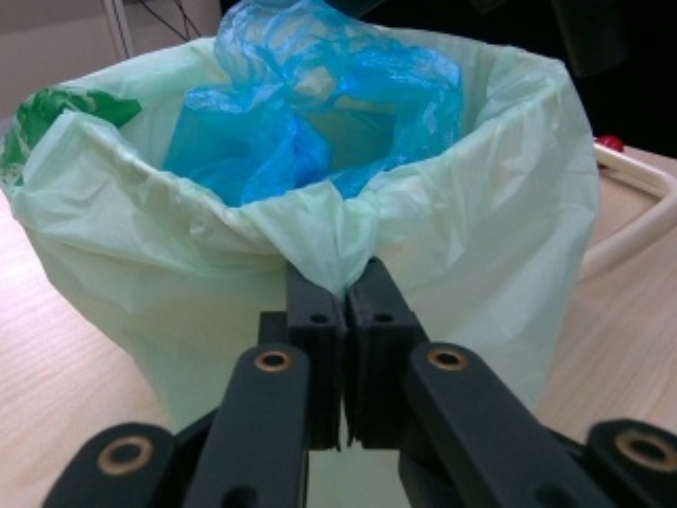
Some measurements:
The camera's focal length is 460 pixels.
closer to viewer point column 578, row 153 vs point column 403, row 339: point column 403, row 339
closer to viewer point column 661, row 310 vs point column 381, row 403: point column 381, row 403
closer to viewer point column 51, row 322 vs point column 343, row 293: point column 343, row 293
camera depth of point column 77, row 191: 12.8 cm
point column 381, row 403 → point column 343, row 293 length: 2.4 cm
